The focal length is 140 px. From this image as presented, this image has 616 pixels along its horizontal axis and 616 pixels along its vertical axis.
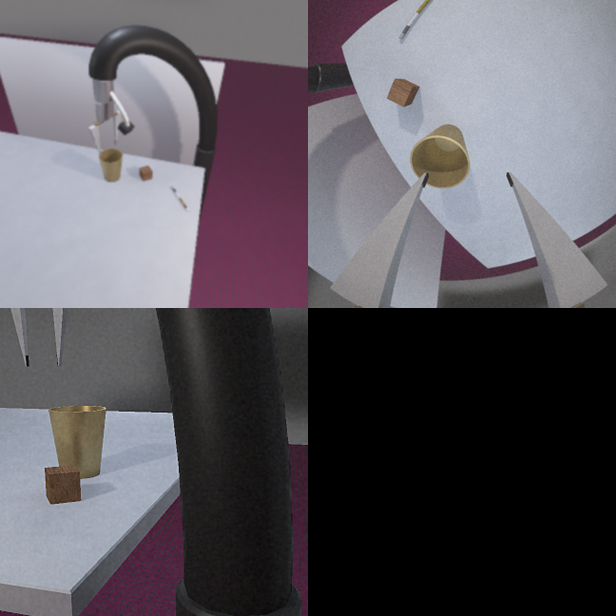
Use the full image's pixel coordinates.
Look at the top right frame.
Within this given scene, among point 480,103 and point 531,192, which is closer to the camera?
point 480,103

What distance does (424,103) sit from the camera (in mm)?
264

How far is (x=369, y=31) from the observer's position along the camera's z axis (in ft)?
0.60

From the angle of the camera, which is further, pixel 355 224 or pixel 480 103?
pixel 355 224

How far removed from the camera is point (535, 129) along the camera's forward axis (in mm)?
277

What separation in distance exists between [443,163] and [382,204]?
1.823 feet

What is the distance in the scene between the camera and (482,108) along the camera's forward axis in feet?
0.87

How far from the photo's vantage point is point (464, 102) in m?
0.26

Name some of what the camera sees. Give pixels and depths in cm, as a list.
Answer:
- cup (441,157): 28.5 cm
- block (402,92): 21.7 cm
- pen (413,18): 17.4 cm

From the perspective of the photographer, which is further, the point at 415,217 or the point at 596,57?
the point at 415,217

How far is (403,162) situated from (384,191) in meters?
0.46

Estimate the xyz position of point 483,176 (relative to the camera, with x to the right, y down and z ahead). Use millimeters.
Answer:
(52, 56, 338)

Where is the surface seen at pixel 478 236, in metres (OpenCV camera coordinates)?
(0.061, 0.312, 0.469)

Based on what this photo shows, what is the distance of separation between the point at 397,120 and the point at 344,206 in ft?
1.48

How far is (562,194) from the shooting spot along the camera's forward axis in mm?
365

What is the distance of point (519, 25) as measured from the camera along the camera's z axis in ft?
0.58

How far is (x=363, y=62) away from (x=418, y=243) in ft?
3.00

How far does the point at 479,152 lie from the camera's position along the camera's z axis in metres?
0.31
